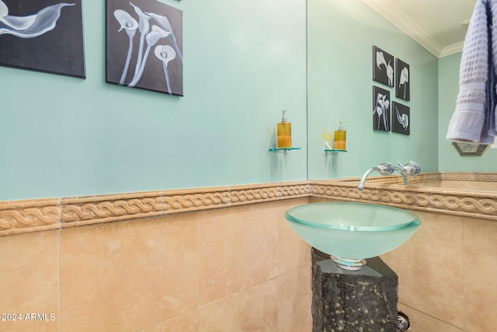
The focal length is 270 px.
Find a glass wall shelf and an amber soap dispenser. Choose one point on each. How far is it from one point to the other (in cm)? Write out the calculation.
Glass wall shelf: at (284, 148), depth: about 126.7 cm
Amber soap dispenser: at (284, 132), depth: about 126.9 cm
Gap in the image plane: about 7.6 cm
Depth gap = 126.9 - 126.7 = 0.2 cm
Straight-line distance = sqrt(gap in the image plane^2 + depth gap^2) = sqrt(7.6^2 + 0.2^2) = 7.6 cm
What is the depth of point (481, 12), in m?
0.81
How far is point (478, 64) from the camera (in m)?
0.79
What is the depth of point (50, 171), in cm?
81.7
